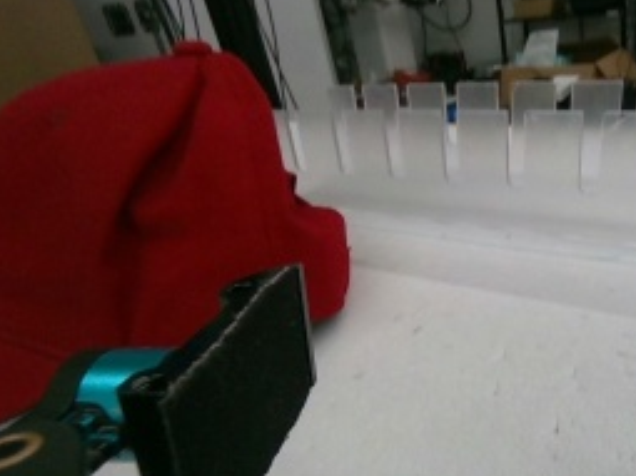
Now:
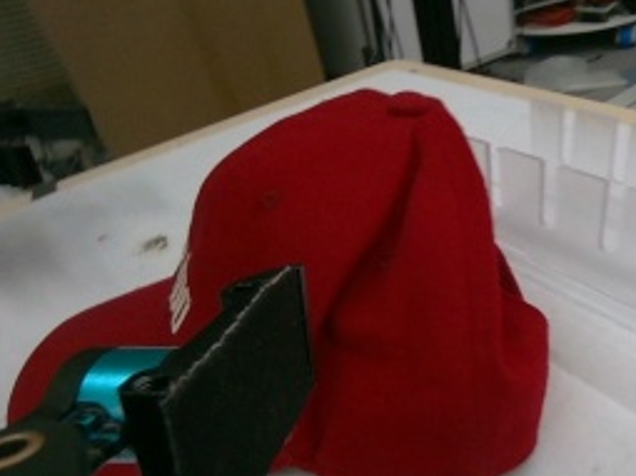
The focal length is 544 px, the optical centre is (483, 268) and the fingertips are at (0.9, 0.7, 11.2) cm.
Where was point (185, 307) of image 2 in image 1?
out of view
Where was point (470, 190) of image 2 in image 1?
[253, 102]
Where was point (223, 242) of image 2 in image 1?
[11, 165]
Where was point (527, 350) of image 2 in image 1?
[320, 217]
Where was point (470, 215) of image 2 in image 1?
[254, 120]
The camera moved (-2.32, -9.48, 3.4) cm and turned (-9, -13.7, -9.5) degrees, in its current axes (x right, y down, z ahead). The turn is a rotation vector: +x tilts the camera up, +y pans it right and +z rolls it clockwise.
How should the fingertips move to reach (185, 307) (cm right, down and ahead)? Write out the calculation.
Match in image 1: out of view, so can't triangulate
Depth by eye ≈ 21.8 cm
Right of the camera = (x - centre x) · depth / focal length = (185 - 483) · 21.8 / 544 = -11.9 cm
Down from the camera = (y - centre y) · depth / focal length = (307 - 268) · 21.8 / 544 = 1.6 cm
Offset = (right, down, depth) - fingertips = (-11.9, 1.6, 21.8) - (0.9, 0.7, 11.2) = (-12.8, 0.9, 10.6) cm
If I closed now, would that point be between the fingertips? no
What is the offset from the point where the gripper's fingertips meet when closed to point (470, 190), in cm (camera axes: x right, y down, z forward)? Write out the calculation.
Match in image 1: (253, 102)
Lens distortion: small
Corrected for the turn = (253, 102) rotated by (9, 13.7, 9.5) degrees = (421, -9)
Shift in y = -9 - 190 = -199 px
Pixels from centre = -9 - 268 = -277 px
Depth = (focal length · move down - pixels from centre · move ahead) / shift = (544 · (-9.48) - (-277) · 3.4) / (-199) = (-5157.12 - (-941.8)) / (-199) = -4215.32 / (-199) = 21.2 cm
Right of the camera = (x - centre x) · depth / focal length = (470 - 483) · 21.2 / 544 = -0.5 cm
Down from the camera = (y - centre y) · depth / focal length = (190 - 268) · 21.2 / 544 = -3.0 cm
Offset = (right, down, depth) - fingertips = (-0.5, -3.0, 21.2) - (0.9, 0.7, 11.2) = (-1.4, -3.7, 10.0) cm
If I closed now, would that point be between the fingertips? no
